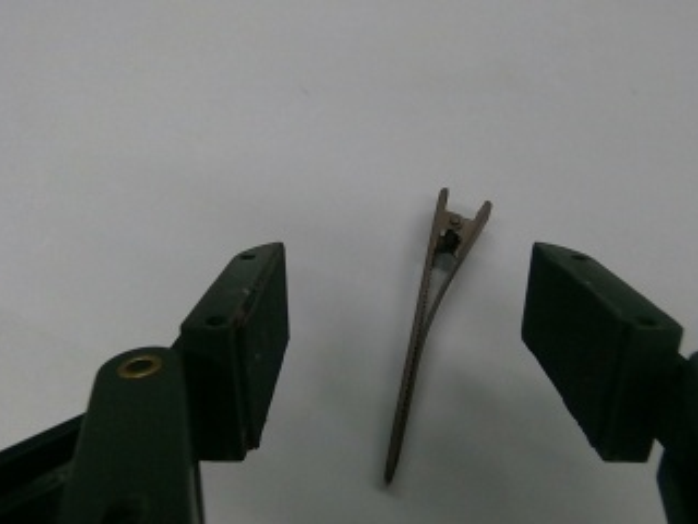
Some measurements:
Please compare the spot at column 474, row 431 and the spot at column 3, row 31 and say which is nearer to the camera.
the spot at column 474, row 431
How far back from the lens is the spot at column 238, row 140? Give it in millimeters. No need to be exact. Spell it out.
one hundred fifty-nine millimetres
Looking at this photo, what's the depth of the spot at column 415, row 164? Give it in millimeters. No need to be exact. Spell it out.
one hundred fifty-four millimetres
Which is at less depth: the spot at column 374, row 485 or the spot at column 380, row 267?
the spot at column 374, row 485
